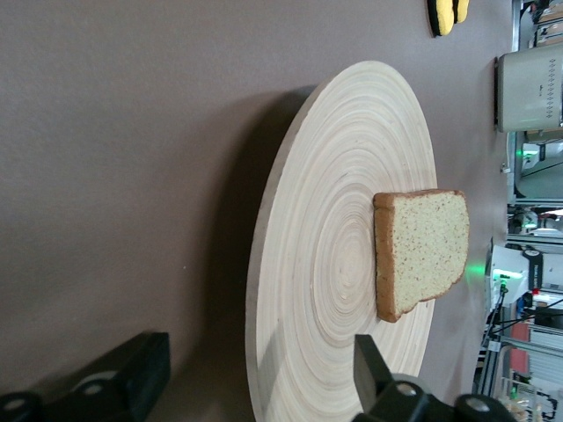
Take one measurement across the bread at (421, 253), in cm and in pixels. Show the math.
Actual span ≈ 10.5 cm
Endpoints: (420, 191), (423, 300)
Apparent span = √((423 - 420)² + (300 - 191)²) = 109 px
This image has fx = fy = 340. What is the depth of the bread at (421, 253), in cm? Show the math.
Distance from the camera = focal length × actual span / apparent span = 340 × 10.5 / 109 = 32.8 cm
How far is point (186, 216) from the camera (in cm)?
15.7
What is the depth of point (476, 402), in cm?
9.7
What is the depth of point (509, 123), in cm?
111.3
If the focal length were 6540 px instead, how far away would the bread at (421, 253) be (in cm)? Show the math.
Distance from the camera = focal length × actual span / apparent span = 6540 × 10.5 / 109 = 630.0 cm
